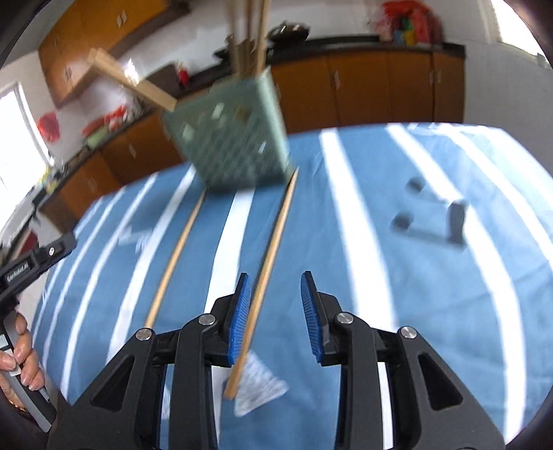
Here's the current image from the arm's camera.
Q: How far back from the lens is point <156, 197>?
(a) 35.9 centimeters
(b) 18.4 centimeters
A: (a)
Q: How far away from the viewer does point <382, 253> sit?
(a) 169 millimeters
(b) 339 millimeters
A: (a)
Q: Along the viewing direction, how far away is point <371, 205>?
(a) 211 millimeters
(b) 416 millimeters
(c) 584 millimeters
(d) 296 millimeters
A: (a)
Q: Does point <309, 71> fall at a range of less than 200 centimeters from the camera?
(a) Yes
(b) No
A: (a)
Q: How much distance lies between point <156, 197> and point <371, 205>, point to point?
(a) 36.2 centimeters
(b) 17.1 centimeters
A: (a)
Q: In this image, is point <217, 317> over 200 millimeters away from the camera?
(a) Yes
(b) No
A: (b)
